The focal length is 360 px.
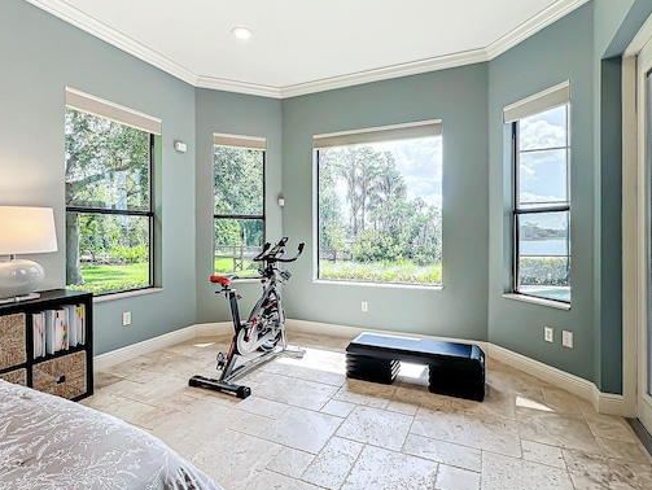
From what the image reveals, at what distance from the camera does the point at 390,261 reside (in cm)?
408

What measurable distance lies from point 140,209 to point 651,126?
423 centimetres

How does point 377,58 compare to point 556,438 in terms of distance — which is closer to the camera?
point 556,438

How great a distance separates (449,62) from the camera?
11.6 feet

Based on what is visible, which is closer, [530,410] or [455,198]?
[530,410]

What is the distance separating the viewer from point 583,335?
8.58ft

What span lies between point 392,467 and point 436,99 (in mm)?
3296

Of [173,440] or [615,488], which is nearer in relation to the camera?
[615,488]

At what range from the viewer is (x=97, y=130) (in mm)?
3346

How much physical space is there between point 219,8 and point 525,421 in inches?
146

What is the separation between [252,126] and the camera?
14.4 ft

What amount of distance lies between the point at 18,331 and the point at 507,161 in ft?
13.0

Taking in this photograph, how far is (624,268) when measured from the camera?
2.30 meters

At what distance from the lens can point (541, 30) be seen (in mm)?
2868

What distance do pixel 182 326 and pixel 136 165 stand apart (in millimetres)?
1786

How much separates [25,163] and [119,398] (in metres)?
1.87

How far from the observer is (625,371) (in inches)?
91.3

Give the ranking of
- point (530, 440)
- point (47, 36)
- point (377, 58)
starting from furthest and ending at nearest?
point (377, 58) > point (47, 36) > point (530, 440)

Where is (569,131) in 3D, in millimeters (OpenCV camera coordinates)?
(1903, -887, 2723)

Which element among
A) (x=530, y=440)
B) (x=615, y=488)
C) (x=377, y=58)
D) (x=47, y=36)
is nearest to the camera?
(x=615, y=488)

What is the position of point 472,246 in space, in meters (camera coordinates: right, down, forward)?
(1.47, 0.01, 3.55)

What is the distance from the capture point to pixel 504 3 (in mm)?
2673

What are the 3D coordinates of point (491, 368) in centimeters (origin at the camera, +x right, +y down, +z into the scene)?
(148, 109, 318)
